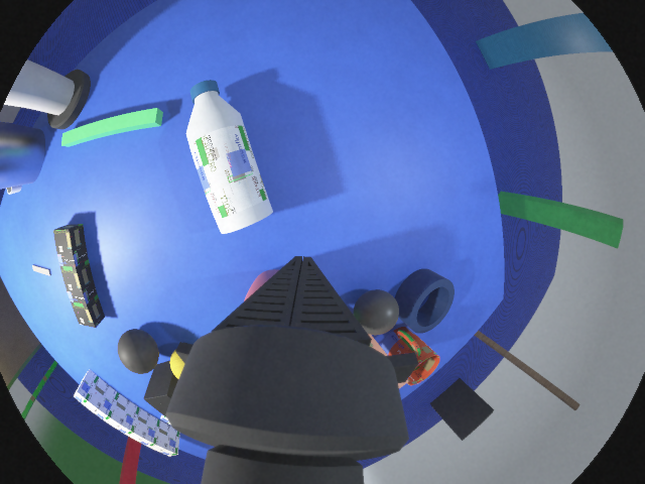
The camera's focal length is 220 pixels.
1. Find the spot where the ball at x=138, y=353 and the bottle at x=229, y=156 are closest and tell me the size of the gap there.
19 centimeters.
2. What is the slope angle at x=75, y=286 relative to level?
1 degree.
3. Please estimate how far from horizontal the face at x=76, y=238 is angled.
89 degrees.
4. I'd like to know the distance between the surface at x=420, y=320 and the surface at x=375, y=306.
14 centimeters.
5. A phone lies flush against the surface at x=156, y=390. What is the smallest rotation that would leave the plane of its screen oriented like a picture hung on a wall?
0 degrees.
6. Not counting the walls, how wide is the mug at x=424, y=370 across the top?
7 centimeters.
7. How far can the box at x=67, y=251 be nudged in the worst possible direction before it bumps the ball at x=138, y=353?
5 centimeters.
